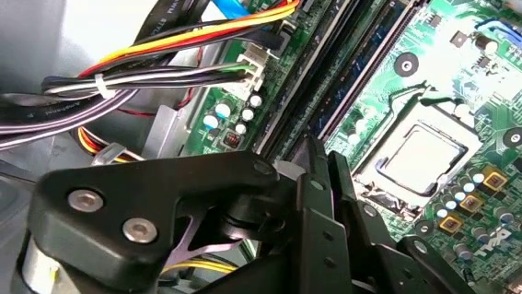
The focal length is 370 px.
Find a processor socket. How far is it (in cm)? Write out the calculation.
Pixel: (426, 147)
Endpoints: (379, 200), (452, 115)
Apparent span = √((452 - 379)² + (200 - 115)²) = 112 px
Physical span ≈ 6.3 cm
Depth = focal length × physical span / apparent span = 370 × 6.3 / 112 = 20.8 cm
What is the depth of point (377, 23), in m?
0.163
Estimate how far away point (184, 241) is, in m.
0.096
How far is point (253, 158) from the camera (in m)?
0.117
